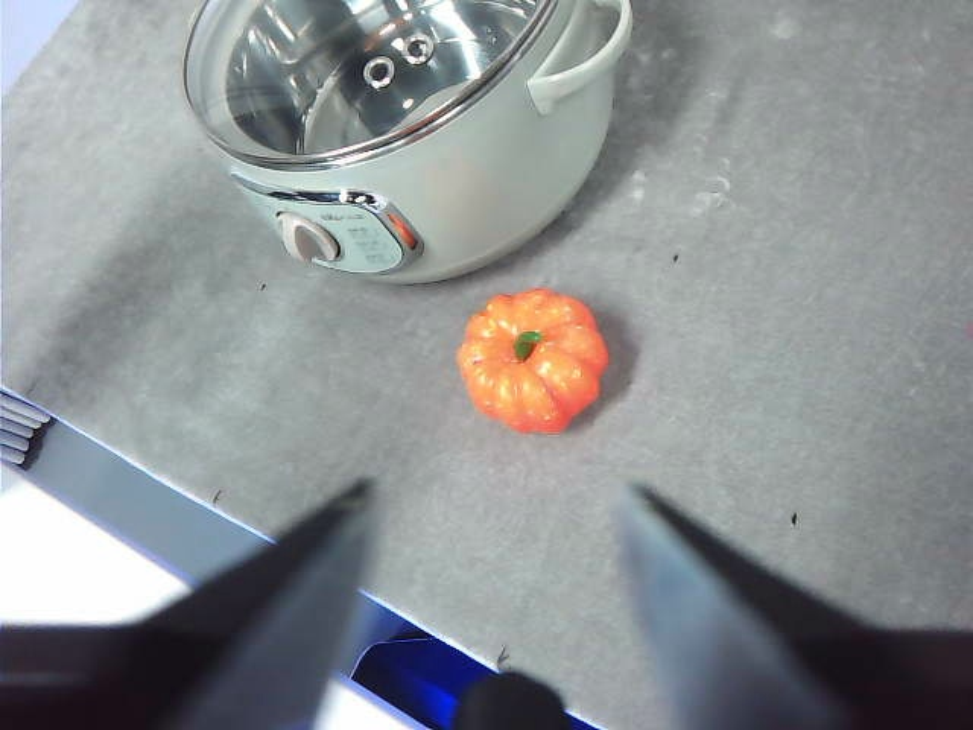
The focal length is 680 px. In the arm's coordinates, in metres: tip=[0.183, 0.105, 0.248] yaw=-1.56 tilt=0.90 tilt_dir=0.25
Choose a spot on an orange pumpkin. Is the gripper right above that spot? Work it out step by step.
Orange pumpkin: pixel (532, 358)
Where the gripper would land: (629, 639)
Offset right in the image ≈ -0.034 m
Offset up in the image ≈ 0.133 m
Image right, in the arm's axes = (cos(yaw), sin(yaw)) = (cos(-1.56), sin(-1.56)) = (0.011, -1.000)
Image up, in the arm's axes = (-sin(yaw), cos(yaw)) = (1.000, 0.011)
Move = offset right * image right + offset up * image up = -0.034 * (0.011, -1.000) + 0.133 * (1.000, 0.011) = (0.133, 0.035) m
Goal = tip + move = (0.183, 0.105) + (0.133, 0.035) = (0.316, 0.140) m
Distance to move = sqrt(0.133^2 + 0.035^2) = 0.138 m
Lined up (within 0.02 m)? 0.138 >= 0.02, so no
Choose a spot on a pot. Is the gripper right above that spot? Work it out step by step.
Pot: pixel (406, 137)
Where the gripper would land: (629, 639)
Offset right in the image ≈ -0.076 m
Offset up in the image ≈ 0.216 m
Image right, in the arm's axes = (cos(yaw), sin(yaw)) = (cos(-1.56), sin(-1.56)) = (0.011, -1.000)
Image up, in the arm's axes = (-sin(yaw), cos(yaw)) = (1.000, 0.011)
Move = offset right * image right + offset up * image up = -0.076 * (0.011, -1.000) + 0.216 * (1.000, 0.011) = (0.215, 0.078) m
Goal = tip + move = (0.183, 0.105) + (0.215, 0.078) = (0.398, 0.183) m
Distance to move = sqrt(0.215^2 + 0.078^2) = 0.229 m
Lined up (within 0.02 m)? 0.229 >= 0.02, so no
